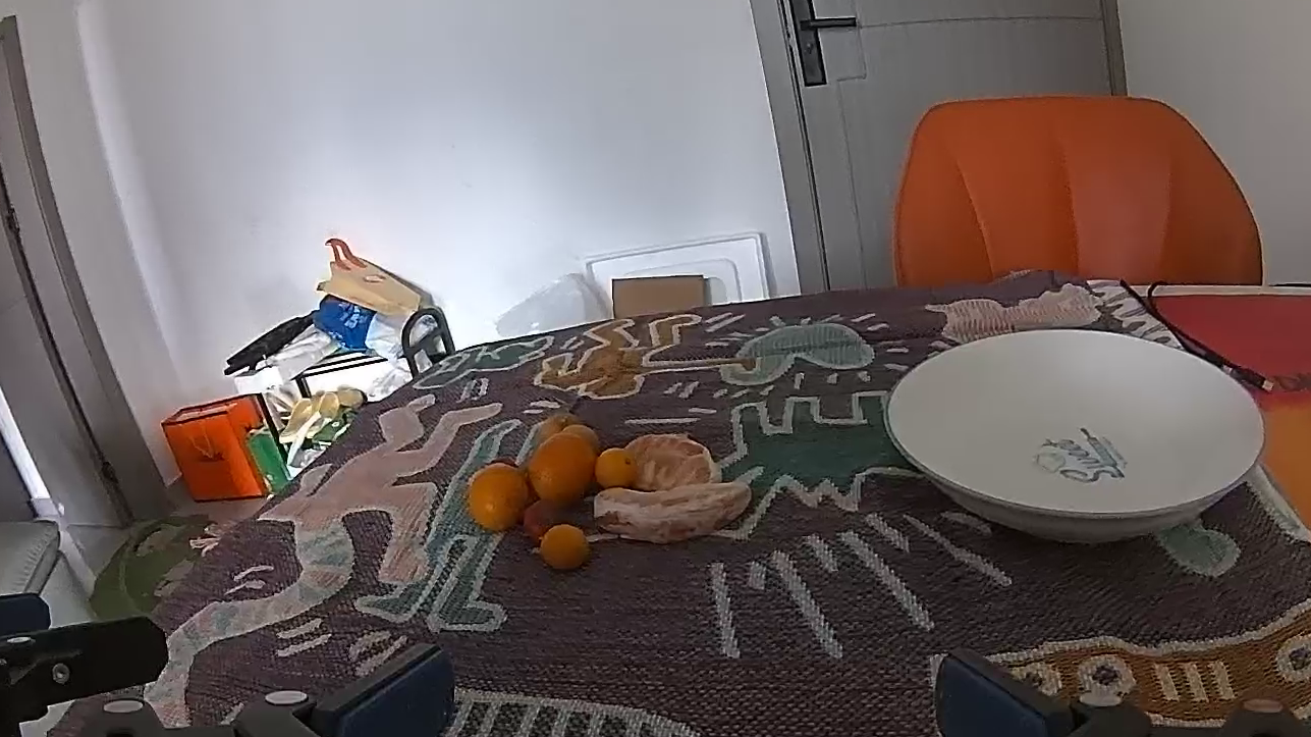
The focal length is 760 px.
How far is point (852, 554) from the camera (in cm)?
35.3
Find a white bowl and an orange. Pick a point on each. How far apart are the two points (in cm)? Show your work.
White bowl: at (1054, 434), depth: about 40.3 cm
Orange: at (500, 493), depth: about 43.0 cm
Gap in the image plane: about 32.1 cm
Depth gap = 43.0 - 40.3 = 2.7 cm
Straight-line distance = sqrt(gap in the image plane^2 + depth gap^2) = sqrt(32.1^2 + 2.7^2) = 32.2 cm
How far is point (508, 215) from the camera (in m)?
1.951
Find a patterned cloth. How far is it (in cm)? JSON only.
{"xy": [726, 696], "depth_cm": 29.4}
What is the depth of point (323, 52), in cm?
176.9
